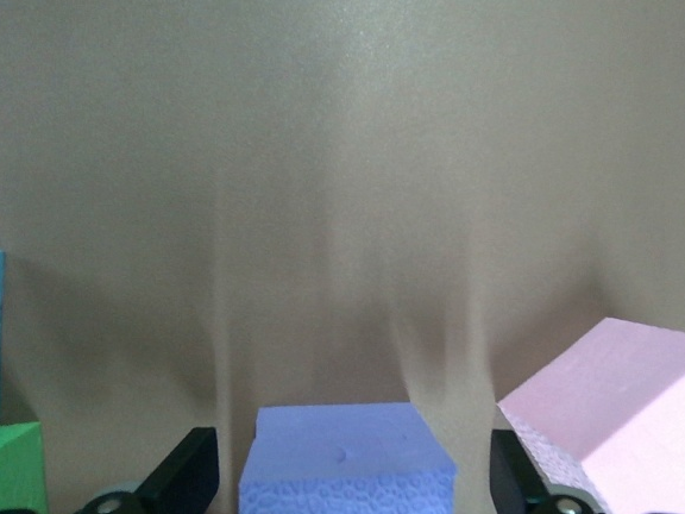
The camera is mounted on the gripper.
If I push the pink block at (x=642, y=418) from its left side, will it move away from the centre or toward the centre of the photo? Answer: Away from the centre
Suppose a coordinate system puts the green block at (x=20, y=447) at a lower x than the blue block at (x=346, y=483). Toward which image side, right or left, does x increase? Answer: Right
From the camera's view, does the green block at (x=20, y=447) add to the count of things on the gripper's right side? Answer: No
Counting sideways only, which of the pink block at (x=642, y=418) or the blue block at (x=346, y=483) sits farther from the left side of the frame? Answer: The pink block
